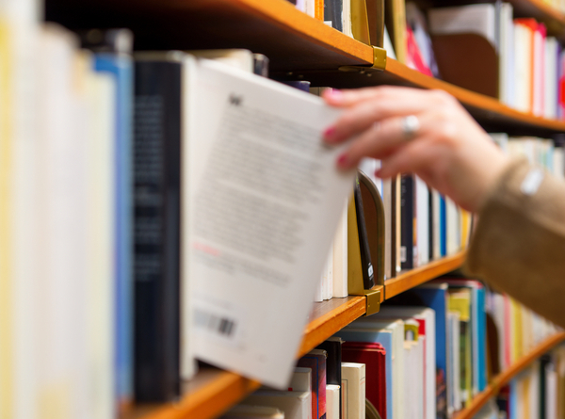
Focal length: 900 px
Which of the yellow book at [465, 346] and the surface at [202, 217] is the camera farther from?

the yellow book at [465, 346]

The black book at [156, 229] or the surface at [348, 265]: which one is farther away from the camera?

the surface at [348, 265]

Tell me if the white book at [256, 214] is nearer to the camera than 40 cm. Reply YES or NO.

NO

What is the direct line distance between the yellow book at [465, 346] and the surface at [202, 217]?

90.9 cm

How far would I have to move to get from the black book at [156, 229] to the white book at [256, 214] in a straight line?

7.4 cm

Can you tell how far the surface at [306, 236] is from the camera?

61.5 cm

Where along the depth axis is the surface at [473, 177], counting from the camera?

63.2 cm

